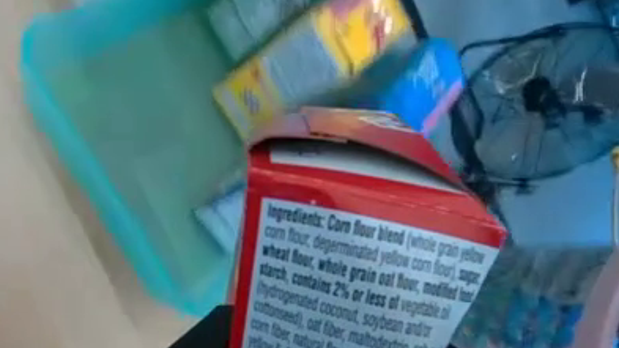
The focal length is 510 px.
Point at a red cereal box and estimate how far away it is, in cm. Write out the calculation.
Location: (363, 303)
Opposite edges: (232, 312), (451, 336)
Span in the image = √((451 − 232)² + (336 − 312)²) = 220 px
Actual span ≈ 3.2 cm
Depth = focal length × actual span ÷ span in the image = 510 × 3.2 ÷ 220 = 7.4 cm
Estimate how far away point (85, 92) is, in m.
0.333
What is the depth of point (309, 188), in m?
0.071
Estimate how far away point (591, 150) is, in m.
1.391
